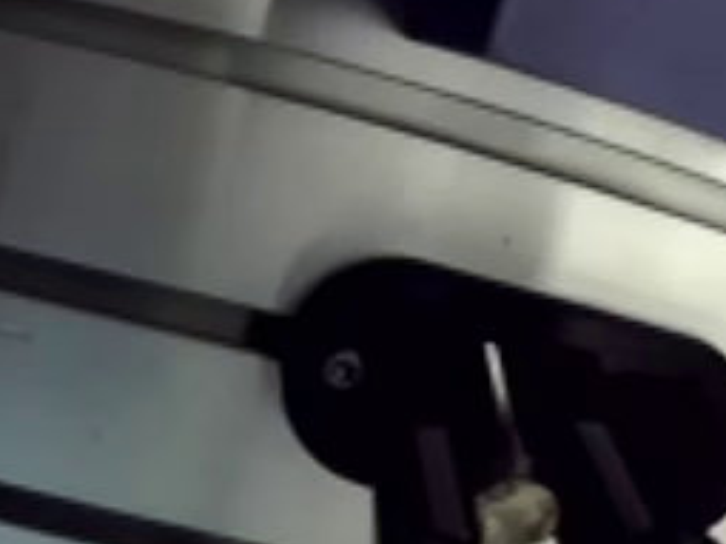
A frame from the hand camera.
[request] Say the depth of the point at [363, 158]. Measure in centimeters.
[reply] The depth is 20.8 cm.
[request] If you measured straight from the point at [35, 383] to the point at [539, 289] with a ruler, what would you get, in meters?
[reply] I'd say 0.103 m.
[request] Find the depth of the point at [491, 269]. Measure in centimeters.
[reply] That's 21.6 cm.
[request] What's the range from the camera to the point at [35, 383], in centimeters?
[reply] 21.2 cm.
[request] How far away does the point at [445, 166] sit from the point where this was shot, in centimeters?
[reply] 21.0 cm.
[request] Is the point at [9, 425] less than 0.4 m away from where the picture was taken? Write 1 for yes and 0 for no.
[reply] 1
